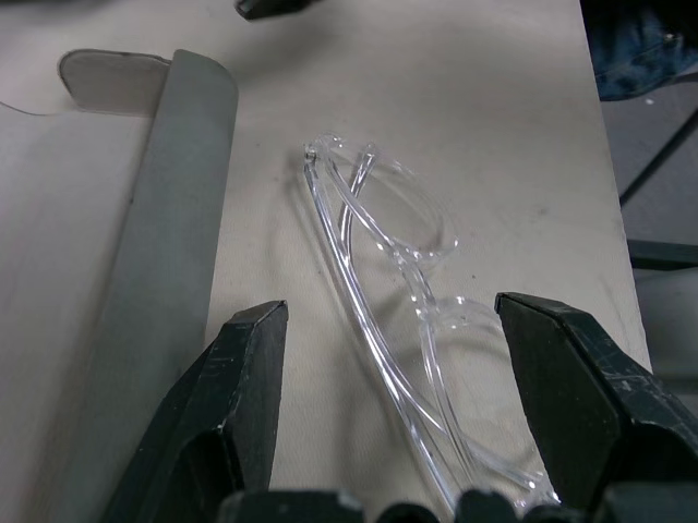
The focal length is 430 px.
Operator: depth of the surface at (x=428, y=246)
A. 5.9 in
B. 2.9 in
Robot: A. 5.9 in
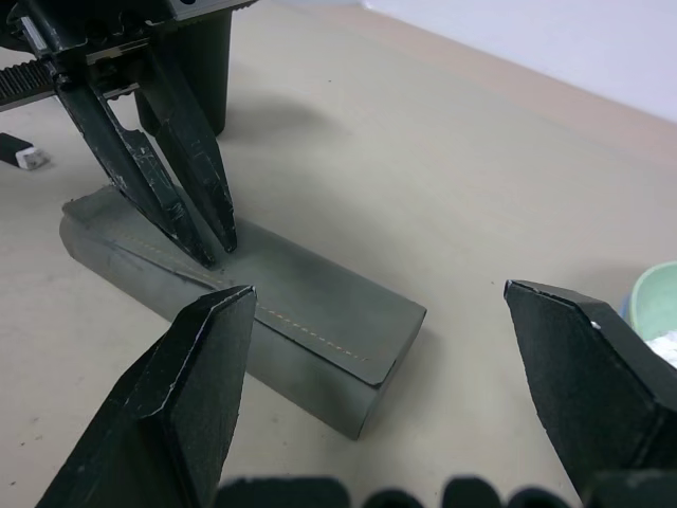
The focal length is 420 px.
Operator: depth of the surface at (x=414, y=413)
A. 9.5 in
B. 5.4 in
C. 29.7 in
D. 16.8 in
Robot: B. 5.4 in
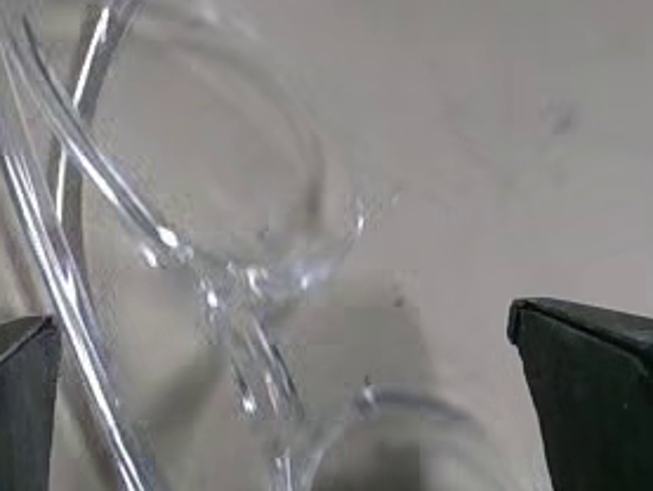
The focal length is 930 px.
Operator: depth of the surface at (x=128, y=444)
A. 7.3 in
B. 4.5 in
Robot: B. 4.5 in
